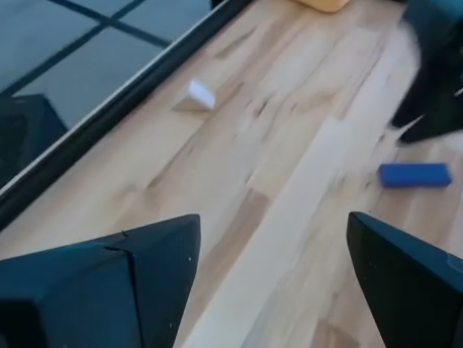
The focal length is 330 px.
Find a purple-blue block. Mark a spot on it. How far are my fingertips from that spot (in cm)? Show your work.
Where the fingertips would meet: at (273, 228), depth ≈ 11.0 cm
Purple-blue block: at (399, 176), depth ≈ 37.0 cm
Forward = object depth − fingertip depth = 37.0 − 11.0 = 26.0 cm
Right of the fingertips ≈ 16.8 cm
Down from the fingertips ≈ -1.3 cm
Total distance = √(forward² + right² + down²) = √(26.0² + 16.8² + (-1.3)²) = 31.0 cm
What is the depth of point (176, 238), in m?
0.086
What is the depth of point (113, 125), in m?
0.419
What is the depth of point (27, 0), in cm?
216.9
